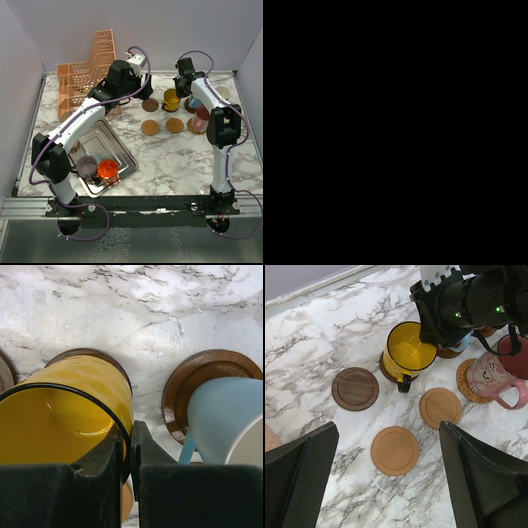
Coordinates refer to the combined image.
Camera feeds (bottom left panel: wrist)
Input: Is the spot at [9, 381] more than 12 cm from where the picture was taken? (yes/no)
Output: Yes
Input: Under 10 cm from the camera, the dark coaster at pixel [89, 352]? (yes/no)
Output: No
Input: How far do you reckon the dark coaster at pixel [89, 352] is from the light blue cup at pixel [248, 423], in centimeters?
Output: 14.2
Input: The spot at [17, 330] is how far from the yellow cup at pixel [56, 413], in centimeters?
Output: 8.1
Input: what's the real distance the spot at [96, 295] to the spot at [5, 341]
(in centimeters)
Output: 9.2
